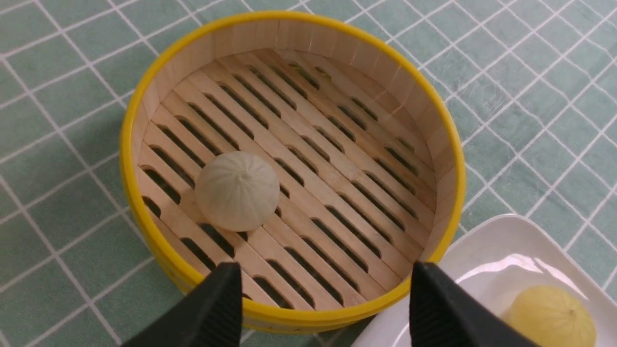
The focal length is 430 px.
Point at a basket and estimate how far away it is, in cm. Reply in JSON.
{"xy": [279, 86], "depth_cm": 33.5}
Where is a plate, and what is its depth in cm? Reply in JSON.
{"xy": [506, 258], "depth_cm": 32.5}
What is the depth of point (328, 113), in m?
0.332
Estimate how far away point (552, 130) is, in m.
0.406
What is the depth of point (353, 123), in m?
0.332
